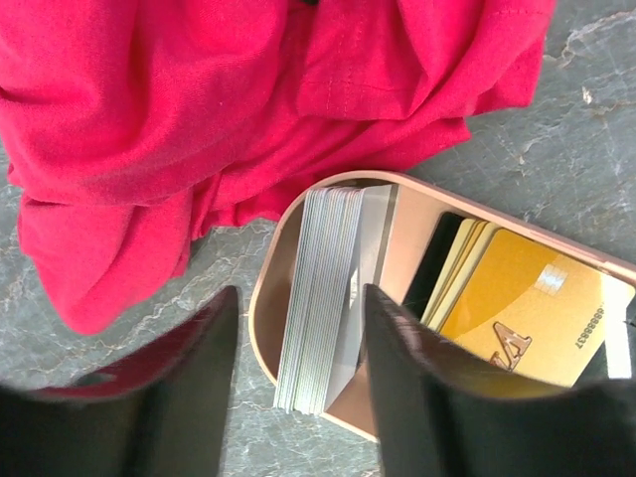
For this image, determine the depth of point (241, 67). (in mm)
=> 135 mm
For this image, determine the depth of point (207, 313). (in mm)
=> 112 mm
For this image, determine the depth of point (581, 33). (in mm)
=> 167 mm
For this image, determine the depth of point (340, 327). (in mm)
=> 151 mm
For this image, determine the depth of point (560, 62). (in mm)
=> 171 mm
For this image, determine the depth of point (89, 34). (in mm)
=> 106 mm
